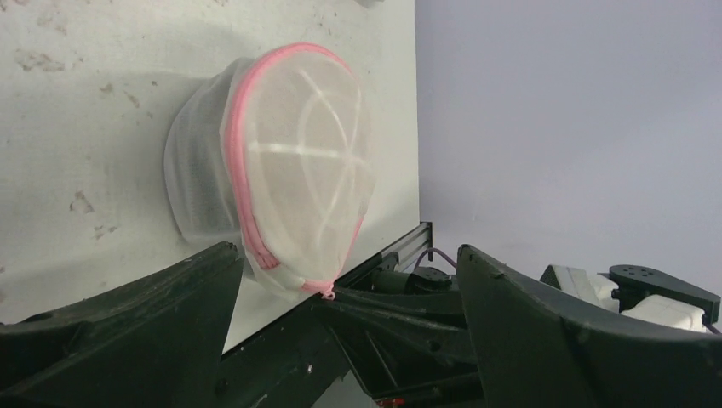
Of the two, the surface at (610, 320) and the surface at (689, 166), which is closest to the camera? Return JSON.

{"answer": "surface at (610, 320)"}

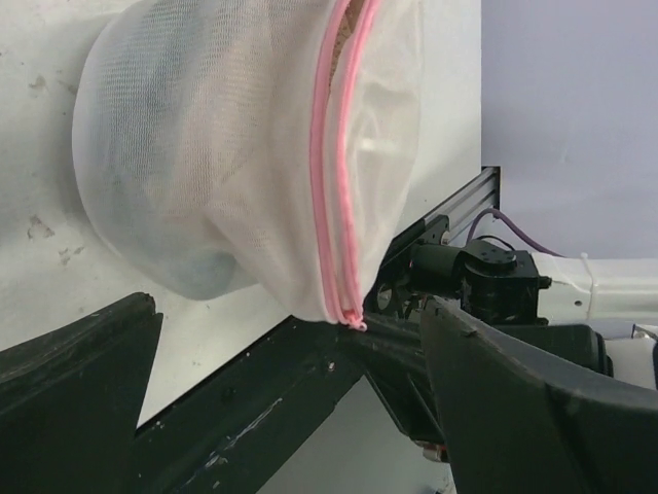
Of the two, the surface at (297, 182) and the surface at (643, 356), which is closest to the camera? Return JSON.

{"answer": "surface at (297, 182)"}

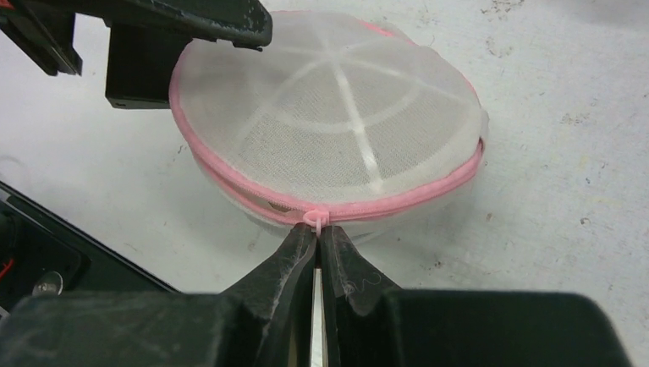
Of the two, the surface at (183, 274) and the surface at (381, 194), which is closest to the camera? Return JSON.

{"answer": "surface at (381, 194)"}

